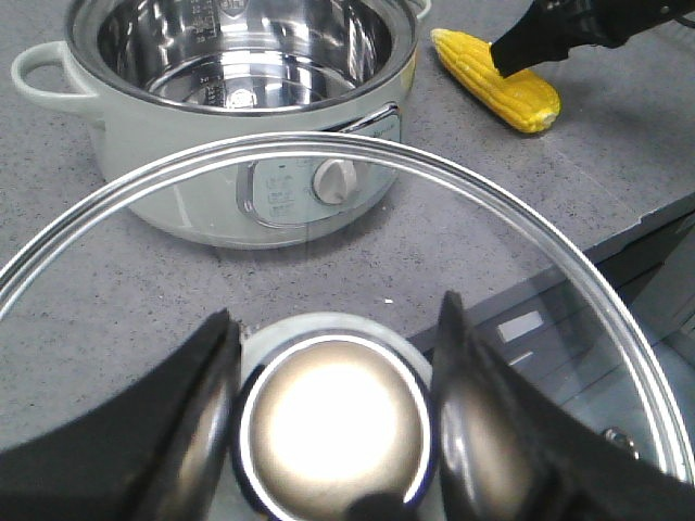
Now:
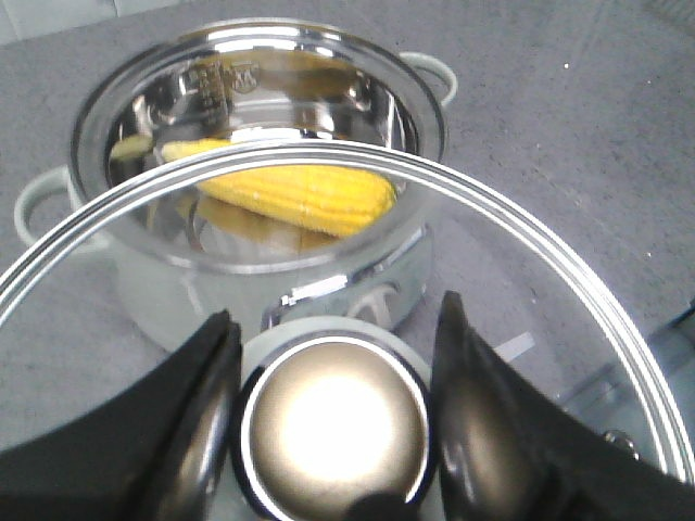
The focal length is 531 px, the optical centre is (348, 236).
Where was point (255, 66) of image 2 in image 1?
out of view
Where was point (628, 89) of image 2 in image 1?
[591, 55]
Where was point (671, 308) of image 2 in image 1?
[620, 227]
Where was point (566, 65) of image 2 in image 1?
hidden
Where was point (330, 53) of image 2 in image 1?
out of view
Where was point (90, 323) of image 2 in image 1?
hidden
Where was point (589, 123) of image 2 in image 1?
[554, 79]
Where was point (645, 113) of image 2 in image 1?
[606, 74]
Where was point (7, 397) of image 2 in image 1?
out of view
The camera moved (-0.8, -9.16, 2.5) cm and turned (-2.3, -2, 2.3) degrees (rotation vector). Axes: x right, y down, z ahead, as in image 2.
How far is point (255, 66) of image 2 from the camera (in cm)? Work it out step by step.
In image 1: out of view, so can't triangulate
Depth by eye ≈ 43.0 cm
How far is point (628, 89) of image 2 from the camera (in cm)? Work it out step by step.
In image 1: (591, 55)
Lens distortion: small
Without the rotation = (591, 55) rotated by (2.3, 2, -2.3) degrees = (610, 17)
Shift in y = 17 - 89 = -72 px
Pixels from centre = 17 - 236 = -219 px
Depth = (focal length × move down - pixels from centre × move ahead) / shift = (531 × (-9.16) - (-219) × 2.5) / (-72) = (-4863.96 - (-547.5)) / (-72) = -4316.46 / (-72) = 60.0 cm
